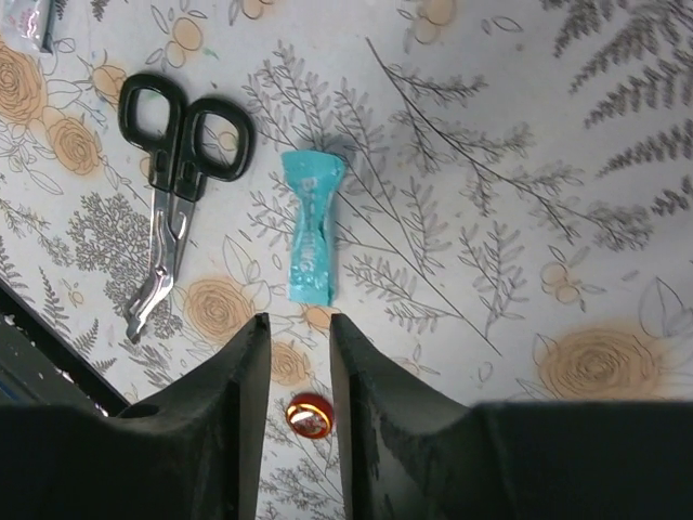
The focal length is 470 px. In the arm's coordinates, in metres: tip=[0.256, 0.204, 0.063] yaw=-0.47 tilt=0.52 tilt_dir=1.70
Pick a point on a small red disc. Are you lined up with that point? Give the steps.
Small red disc: at (309, 412)
Where the gripper would land: (345, 247)
Offset right in the picture ≈ -0.015 m
Offset up in the picture ≈ -0.092 m
Picture right, in the arm's axes = (cos(yaw), sin(yaw)) = (cos(-0.47), sin(-0.47)) = (0.892, -0.453)
Picture up, in the arm's axes = (-sin(yaw), cos(yaw)) = (0.453, 0.892)
Move = offset right * picture right + offset up * picture up = -0.015 * (0.892, -0.453) + (-0.092) * (0.453, 0.892) = (-0.055, -0.075) m
Target = tip + move = (0.256, 0.204) + (-0.055, -0.075) = (0.201, 0.129) m
Length of the move = sqrt((-0.055)^2 + (-0.075)^2) = 0.093 m
Lined up (within 0.02 m)? 0.093 >= 0.02, so no
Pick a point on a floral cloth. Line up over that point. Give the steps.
Floral cloth: at (538, 124)
Where the gripper would land: (345, 247)
Offset right in the picture ≈ 0.066 m
Offset up in the picture ≈ 0.055 m
Picture right, in the arm's axes = (cos(yaw), sin(yaw)) = (cos(-0.47), sin(-0.47)) = (0.892, -0.453)
Picture up, in the arm's axes = (-sin(yaw), cos(yaw)) = (0.453, 0.892)
Move = offset right * picture right + offset up * picture up = 0.066 * (0.892, -0.453) + 0.055 * (0.453, 0.892) = (0.084, 0.019) m
Target = tip + move = (0.256, 0.204) + (0.084, 0.019) = (0.340, 0.223) m
Length of the move = sqrt(0.084^2 + 0.019^2) = 0.086 m
Already lined up (within 0.02 m)? 0.086 >= 0.02, so no
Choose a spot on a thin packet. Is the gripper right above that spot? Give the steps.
Thin packet: at (315, 168)
Where the gripper would land: (345, 247)
Offset right in the picture ≈ -0.011 m
Offset up in the picture ≈ 0.037 m
Picture right, in the arm's axes = (cos(yaw), sin(yaw)) = (cos(-0.47), sin(-0.47)) = (0.892, -0.453)
Picture up, in the arm's axes = (-sin(yaw), cos(yaw)) = (0.453, 0.892)
Move = offset right * picture right + offset up * picture up = -0.011 * (0.892, -0.453) + 0.037 * (0.453, 0.892) = (0.007, 0.038) m
Target = tip + move = (0.256, 0.204) + (0.007, 0.038) = (0.263, 0.242) m
Length of the move = sqrt(0.007^2 + 0.038^2) = 0.039 m
Lined up (within 0.02 m)? 0.039 >= 0.02, so no
